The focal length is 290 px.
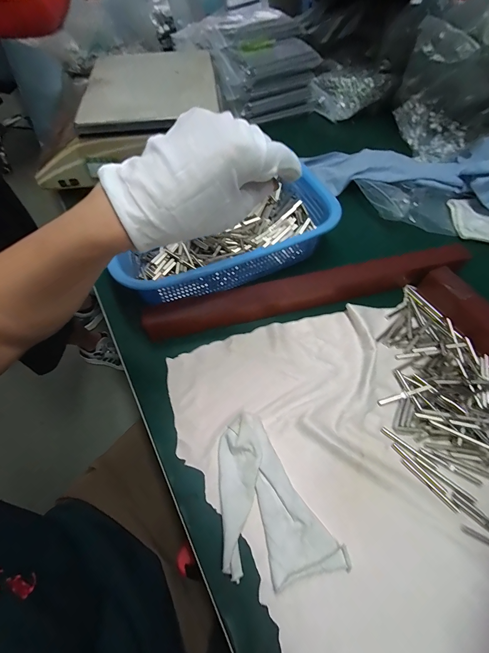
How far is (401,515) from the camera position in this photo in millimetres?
250

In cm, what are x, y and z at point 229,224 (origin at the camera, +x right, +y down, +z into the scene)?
(-1.1, -7.4, 21.1)

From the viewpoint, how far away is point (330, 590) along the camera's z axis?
0.747 ft

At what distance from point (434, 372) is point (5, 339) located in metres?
0.41

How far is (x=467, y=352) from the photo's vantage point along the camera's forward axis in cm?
32.3

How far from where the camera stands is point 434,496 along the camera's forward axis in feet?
0.84

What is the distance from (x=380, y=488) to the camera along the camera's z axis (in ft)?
0.85

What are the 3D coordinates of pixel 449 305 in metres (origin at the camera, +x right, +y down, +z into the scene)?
(0.242, -0.025, 0.345)

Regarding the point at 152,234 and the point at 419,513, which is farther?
the point at 419,513

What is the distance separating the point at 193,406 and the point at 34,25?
2.050 feet

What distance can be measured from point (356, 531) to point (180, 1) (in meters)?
1.05

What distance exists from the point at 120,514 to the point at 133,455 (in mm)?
87

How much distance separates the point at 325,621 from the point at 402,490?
11.7 cm

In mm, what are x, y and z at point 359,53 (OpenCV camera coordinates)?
(254, -606, 648)

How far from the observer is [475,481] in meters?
0.26

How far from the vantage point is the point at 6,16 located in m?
0.42

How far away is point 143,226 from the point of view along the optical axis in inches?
7.17

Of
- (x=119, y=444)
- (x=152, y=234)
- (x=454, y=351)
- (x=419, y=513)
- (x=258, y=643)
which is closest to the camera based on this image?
(x=152, y=234)

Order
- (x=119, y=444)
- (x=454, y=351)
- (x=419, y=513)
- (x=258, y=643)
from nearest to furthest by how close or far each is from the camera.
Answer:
(x=258, y=643)
(x=419, y=513)
(x=454, y=351)
(x=119, y=444)

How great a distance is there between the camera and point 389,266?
1.148 feet

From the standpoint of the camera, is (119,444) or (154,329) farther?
(119,444)

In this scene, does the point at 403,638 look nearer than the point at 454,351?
Yes

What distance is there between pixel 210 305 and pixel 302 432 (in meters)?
0.17
